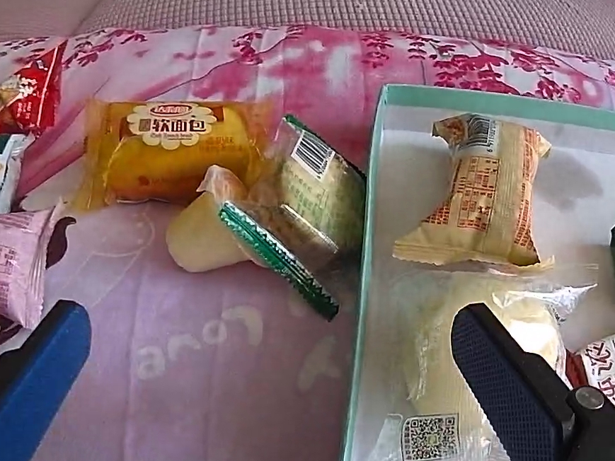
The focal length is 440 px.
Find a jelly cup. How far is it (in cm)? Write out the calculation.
Position in the image: (199, 243)
Edges: (205, 175), (208, 271)
Size in pixels = sqrt((208 - 205)^2 + (271 - 175)^2) = 96 px
True size ≈ 4.2 cm
Distance from the camera = focal length * true size / size in pixels = 440 * 4.2 / 96 = 19.2 cm
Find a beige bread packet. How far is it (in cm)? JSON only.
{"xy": [486, 201], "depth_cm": 15.3}
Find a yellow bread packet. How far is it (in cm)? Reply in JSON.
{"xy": [168, 151], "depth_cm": 19.5}
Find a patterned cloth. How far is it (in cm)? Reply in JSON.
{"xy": [189, 356], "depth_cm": 16.5}
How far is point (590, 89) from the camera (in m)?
0.254
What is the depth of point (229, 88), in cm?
28.6
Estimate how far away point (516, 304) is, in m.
0.118
